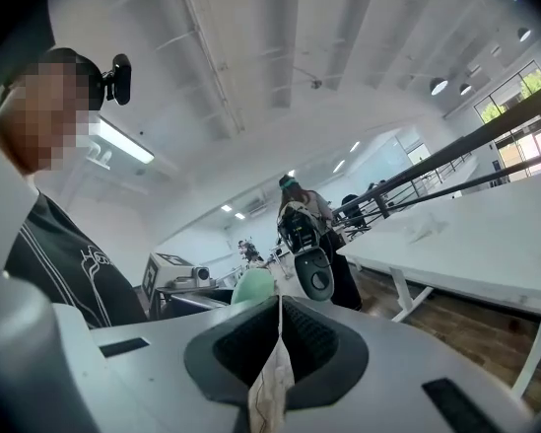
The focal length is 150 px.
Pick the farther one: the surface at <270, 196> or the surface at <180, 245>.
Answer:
the surface at <270, 196>
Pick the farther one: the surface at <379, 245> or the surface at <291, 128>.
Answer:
the surface at <291, 128>
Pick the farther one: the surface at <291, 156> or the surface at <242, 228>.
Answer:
the surface at <242, 228>
